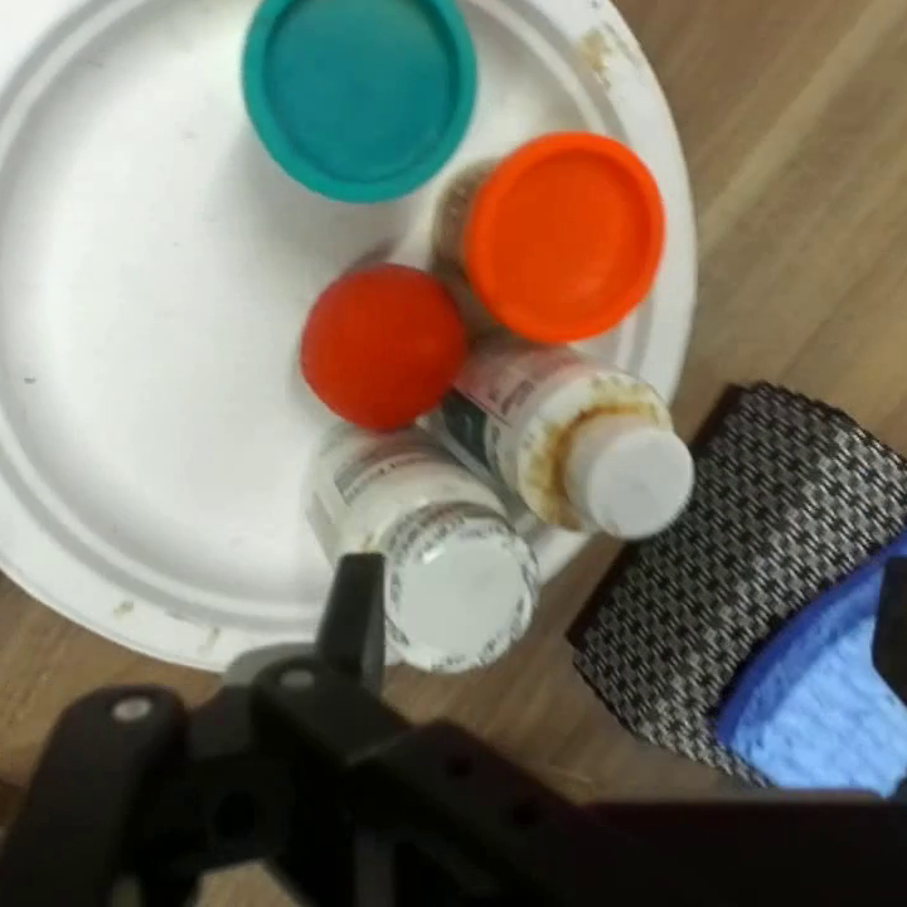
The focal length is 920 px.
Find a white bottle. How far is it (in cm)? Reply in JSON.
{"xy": [456, 585], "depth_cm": 21.0}
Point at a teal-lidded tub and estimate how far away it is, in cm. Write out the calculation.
Position in the image: (362, 93)
Opposite edges: (245, 102), (474, 102)
Apparent span = 474 − 245 = 229 px
Physical span ≈ 4.9 cm
Depth = focal length × physical span ÷ apparent span = 920 × 4.9 ÷ 229 = 19.7 cm
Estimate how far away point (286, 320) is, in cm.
26.2
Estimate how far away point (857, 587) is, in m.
0.270
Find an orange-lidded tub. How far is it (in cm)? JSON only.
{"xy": [564, 239], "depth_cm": 22.3}
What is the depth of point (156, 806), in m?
0.095
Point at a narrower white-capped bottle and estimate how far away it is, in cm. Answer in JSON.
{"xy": [588, 442], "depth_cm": 20.5}
